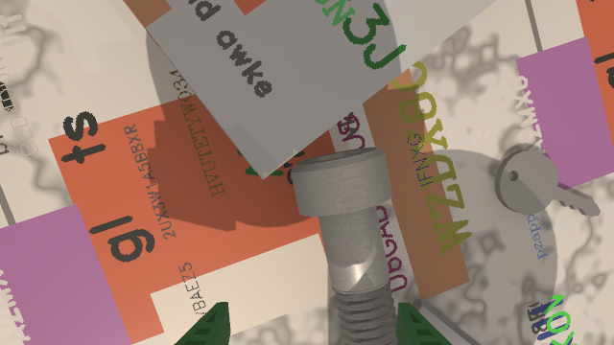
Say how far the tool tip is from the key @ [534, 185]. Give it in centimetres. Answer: 10.3 centimetres
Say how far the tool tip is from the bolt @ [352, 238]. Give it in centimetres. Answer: 2.8 centimetres
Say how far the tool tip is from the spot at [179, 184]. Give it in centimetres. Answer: 6.4 centimetres
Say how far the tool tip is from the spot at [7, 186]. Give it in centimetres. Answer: 10.6 centimetres
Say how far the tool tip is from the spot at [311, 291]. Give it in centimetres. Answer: 3.8 centimetres
